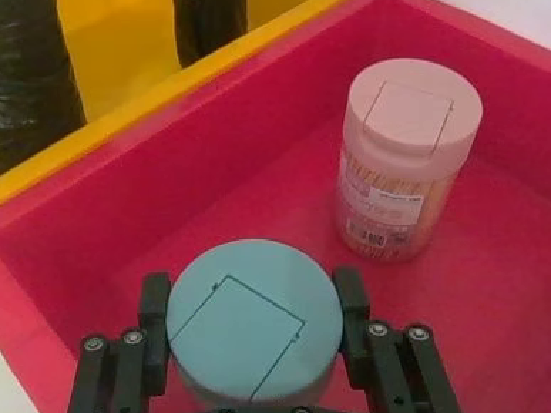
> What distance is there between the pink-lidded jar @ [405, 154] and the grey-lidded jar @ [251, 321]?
It's about 0.091 m.
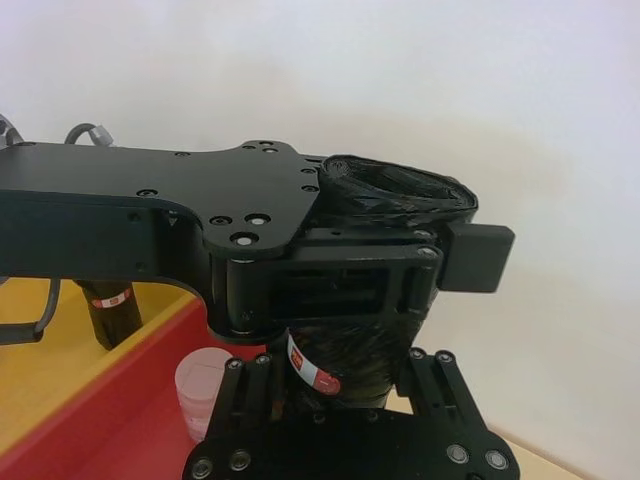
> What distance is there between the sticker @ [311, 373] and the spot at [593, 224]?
It's about 0.178 m.
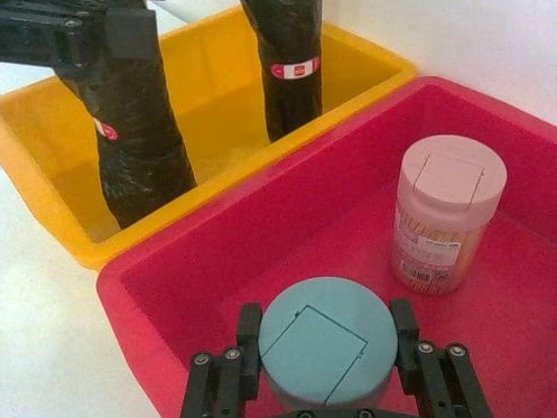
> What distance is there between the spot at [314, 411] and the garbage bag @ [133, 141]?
It's about 0.180 m.
